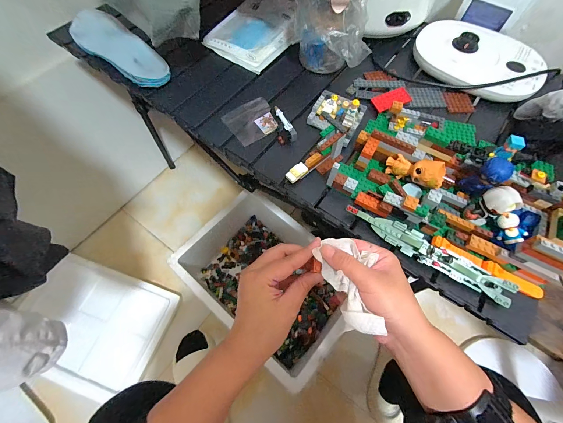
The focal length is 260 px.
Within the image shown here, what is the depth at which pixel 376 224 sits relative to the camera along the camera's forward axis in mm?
356

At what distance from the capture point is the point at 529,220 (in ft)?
1.151

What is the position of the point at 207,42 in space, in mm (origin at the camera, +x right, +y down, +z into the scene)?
(-145, -330, 515)

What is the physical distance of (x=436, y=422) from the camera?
22.6 centimetres

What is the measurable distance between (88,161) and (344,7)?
2.631 feet

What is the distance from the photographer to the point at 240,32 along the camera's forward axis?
0.531 m

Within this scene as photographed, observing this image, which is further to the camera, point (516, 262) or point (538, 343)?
point (538, 343)

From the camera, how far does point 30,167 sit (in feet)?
2.208

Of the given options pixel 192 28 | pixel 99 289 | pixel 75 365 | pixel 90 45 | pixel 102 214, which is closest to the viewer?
pixel 192 28

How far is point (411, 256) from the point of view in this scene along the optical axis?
1.138 feet

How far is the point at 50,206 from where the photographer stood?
0.725 metres

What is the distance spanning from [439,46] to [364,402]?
833 millimetres

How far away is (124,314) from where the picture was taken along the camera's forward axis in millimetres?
748

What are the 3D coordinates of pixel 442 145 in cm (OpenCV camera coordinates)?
(21.8, -8.9, 35.6)

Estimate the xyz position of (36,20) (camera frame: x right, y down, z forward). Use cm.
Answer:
(-55.9, -43.4, 60.0)

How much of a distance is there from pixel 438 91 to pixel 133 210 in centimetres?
91.7

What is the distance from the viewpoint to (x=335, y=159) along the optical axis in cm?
41.4

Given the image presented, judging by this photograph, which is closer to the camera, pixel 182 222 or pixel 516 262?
pixel 516 262

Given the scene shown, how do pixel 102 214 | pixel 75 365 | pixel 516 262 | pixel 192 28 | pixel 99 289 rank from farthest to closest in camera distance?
1. pixel 102 214
2. pixel 99 289
3. pixel 75 365
4. pixel 192 28
5. pixel 516 262

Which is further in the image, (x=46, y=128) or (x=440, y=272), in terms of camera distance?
(x=46, y=128)

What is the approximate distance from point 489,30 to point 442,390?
0.675 meters

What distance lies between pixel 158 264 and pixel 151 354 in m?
0.247

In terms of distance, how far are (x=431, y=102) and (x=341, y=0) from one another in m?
0.234
